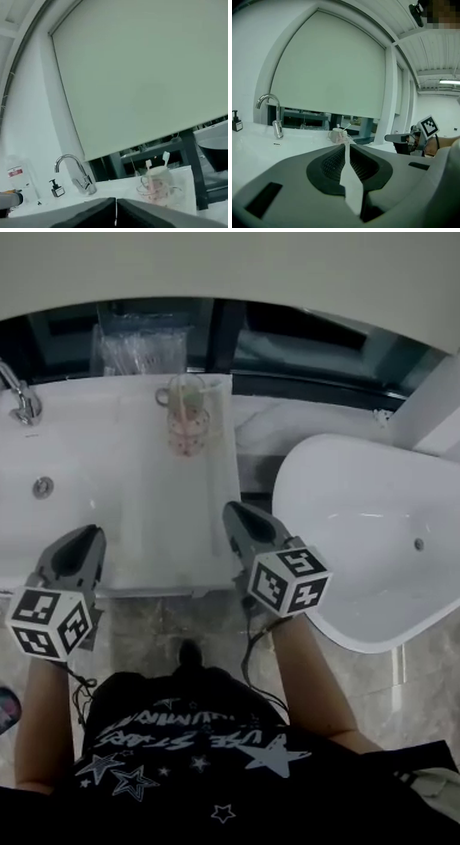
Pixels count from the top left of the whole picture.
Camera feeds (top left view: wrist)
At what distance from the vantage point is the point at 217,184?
22.51 inches

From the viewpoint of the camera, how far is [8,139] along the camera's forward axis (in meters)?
2.059

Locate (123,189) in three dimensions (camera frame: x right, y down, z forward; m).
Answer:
(0.045, 0.351, 0.471)

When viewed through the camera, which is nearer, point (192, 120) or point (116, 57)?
point (192, 120)

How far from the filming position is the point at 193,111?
53.0 centimetres

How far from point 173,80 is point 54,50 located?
1.342 metres

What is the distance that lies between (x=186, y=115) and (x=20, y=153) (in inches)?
88.21

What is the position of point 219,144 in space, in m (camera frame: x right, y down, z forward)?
(1.196, 0.270, 1.013)

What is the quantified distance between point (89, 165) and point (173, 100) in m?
0.840

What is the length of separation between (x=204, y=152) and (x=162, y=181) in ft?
3.587

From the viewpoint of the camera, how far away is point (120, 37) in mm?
788

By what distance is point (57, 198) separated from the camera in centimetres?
64.1

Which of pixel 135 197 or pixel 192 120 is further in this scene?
pixel 192 120

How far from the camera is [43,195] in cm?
110.5

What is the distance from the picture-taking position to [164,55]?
0.624 meters

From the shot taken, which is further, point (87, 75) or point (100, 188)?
point (87, 75)

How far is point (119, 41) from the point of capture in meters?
0.789

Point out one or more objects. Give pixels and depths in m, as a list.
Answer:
- cup (157, 183): 0.306 m
